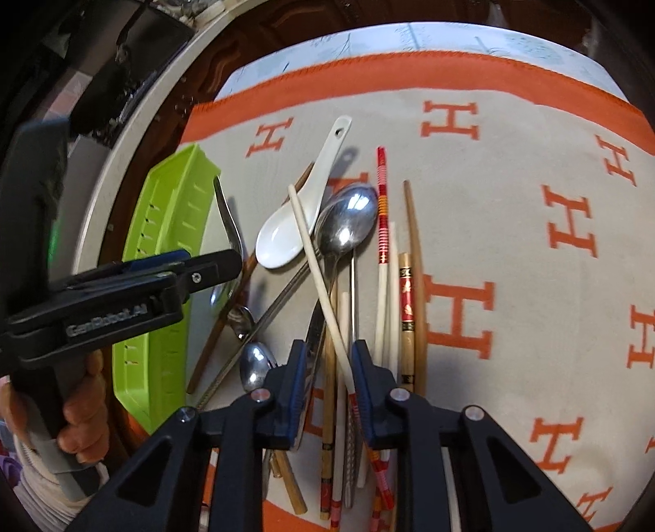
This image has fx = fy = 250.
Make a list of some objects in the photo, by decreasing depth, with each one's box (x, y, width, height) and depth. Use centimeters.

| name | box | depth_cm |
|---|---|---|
| chopstick | [186, 162, 128, 232] | 19.3 |
| green plastic basket | [113, 144, 107, 289] | 19.3 |
| metal spoon | [227, 304, 28, 38] | 18.0 |
| white ceramic spoon | [255, 116, 97, 153] | 17.8 |
| metal spoon | [196, 183, 181, 227] | 16.0 |
| chopstick | [320, 281, 18, 239] | 15.3 |
| chopstick | [273, 450, 34, 65] | 15.1 |
| chopstick | [399, 253, 16, 139] | 13.3 |
| chopstick | [403, 180, 24, 217] | 13.3 |

